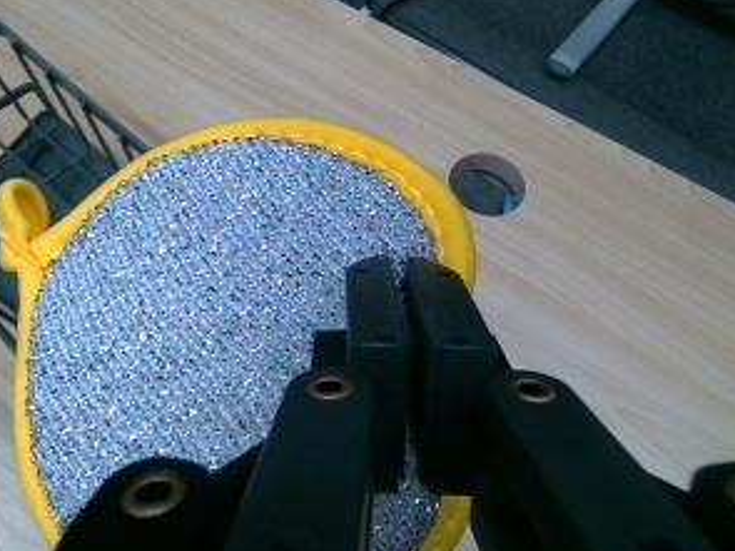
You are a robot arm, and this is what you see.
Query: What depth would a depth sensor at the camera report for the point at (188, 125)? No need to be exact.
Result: around 0.36 m
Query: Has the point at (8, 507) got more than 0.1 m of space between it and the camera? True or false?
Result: true
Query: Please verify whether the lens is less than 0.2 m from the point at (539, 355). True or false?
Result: false
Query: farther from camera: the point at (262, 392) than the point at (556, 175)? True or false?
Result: false
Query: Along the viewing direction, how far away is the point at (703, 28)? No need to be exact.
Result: around 1.46 m
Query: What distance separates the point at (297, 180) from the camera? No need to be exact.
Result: around 0.14 m
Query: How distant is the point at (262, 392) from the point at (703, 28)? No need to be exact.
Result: around 1.76 m
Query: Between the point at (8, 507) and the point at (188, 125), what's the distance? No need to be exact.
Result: around 0.24 m
